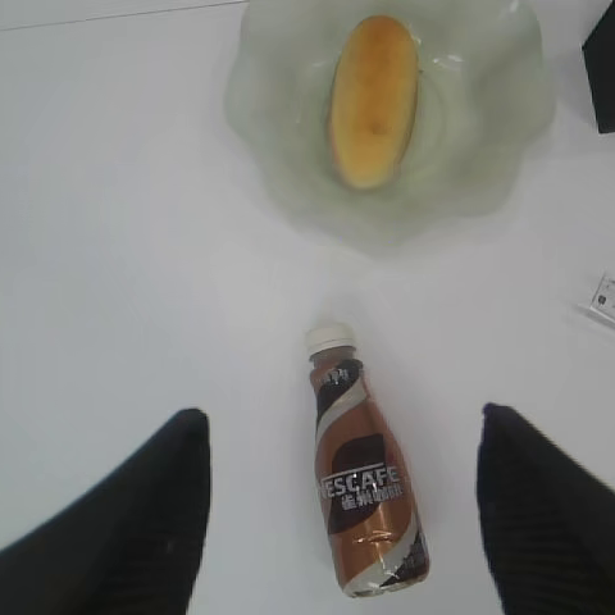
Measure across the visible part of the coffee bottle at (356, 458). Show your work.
Real size ≈ 5.4 cm
Opposite edges: (316, 468), (400, 449)
Size in the image = √((400 - 316)² + (468 - 449)²) = 86 px
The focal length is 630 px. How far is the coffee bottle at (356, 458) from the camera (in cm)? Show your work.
Depth = focal length × real size / size in the image = 630 × 5.4 / 86 = 39.6 cm
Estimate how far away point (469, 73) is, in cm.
47.2
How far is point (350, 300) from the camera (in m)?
0.453
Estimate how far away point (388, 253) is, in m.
0.459
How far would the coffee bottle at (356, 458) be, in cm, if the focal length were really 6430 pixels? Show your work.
Depth = focal length × real size / size in the image = 6430 × 5.4 / 86 = 403.7 cm
